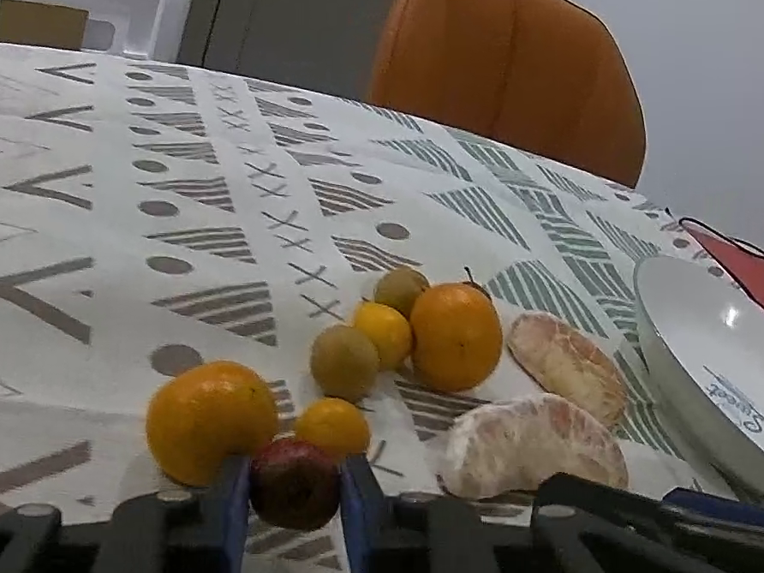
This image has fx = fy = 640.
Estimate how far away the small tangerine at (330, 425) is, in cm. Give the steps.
Actual size ≈ 2.4 cm
Endpoints: (304, 411), (368, 446)
Apparent size = √((368 - 304)² + (446 - 411)²) = 73 px
Depth = focal length × actual size / apparent size = 640 × 2.4 / 73 = 21.0 cm
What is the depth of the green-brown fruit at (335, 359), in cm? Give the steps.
Actual size ≈ 2.5 cm
Endpoints: (311, 354), (379, 370)
Apparent size = √((379 - 311)² + (370 - 354)²) = 70 px
Depth = focal length × actual size / apparent size = 640 × 2.5 / 70 = 22.9 cm
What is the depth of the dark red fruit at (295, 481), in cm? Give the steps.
Actual size ≈ 2.1 cm
Endpoints: (295, 436), (295, 530)
Apparent size = 530 - 436 = 94 px
Depth = focal length × actual size / apparent size = 640 × 2.1 / 94 = 14.3 cm
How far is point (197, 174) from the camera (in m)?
0.330
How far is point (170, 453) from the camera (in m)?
0.176
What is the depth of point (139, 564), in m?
0.079
